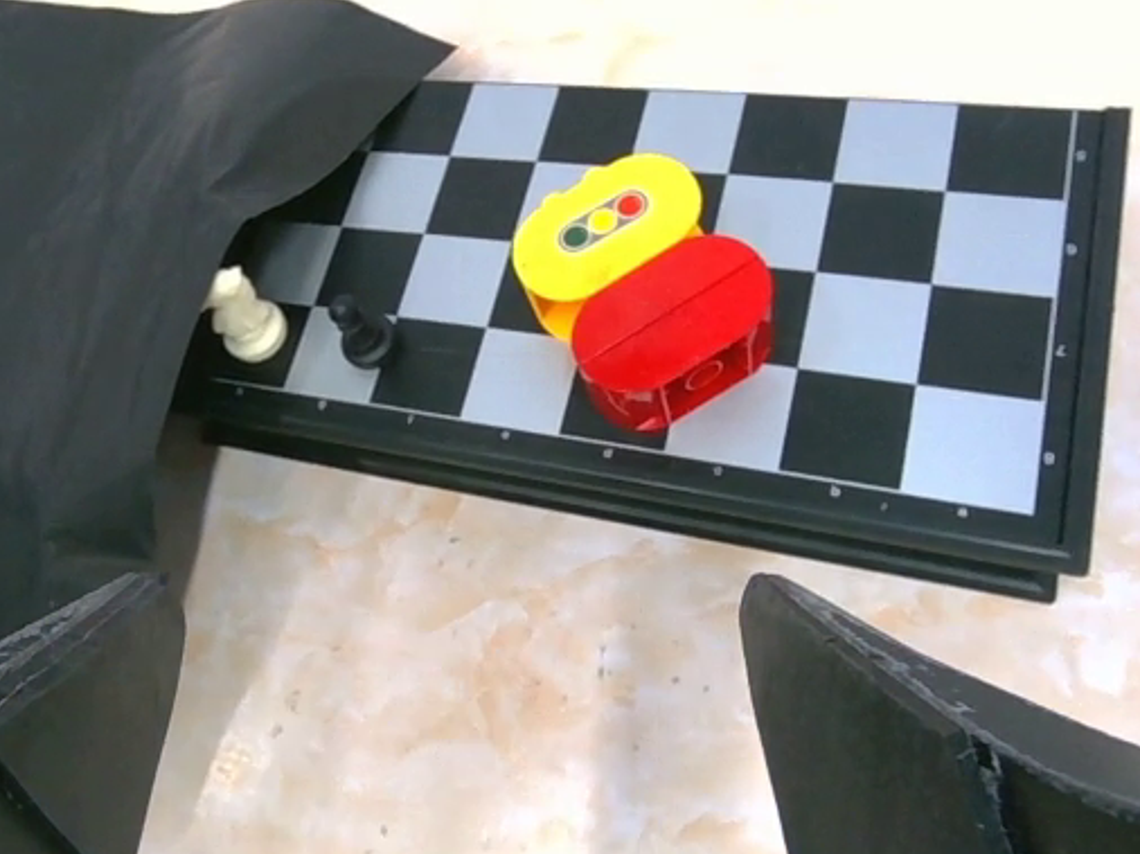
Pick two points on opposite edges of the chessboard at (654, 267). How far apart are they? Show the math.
True span ≈ 16.2 cm
Opposite edges: (630, 523), (671, 90)
Span in the image = √((671 - 630)² + (523 - 90)²) = 435 px
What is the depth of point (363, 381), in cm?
35.4
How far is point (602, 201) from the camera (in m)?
0.317
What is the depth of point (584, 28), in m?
0.433
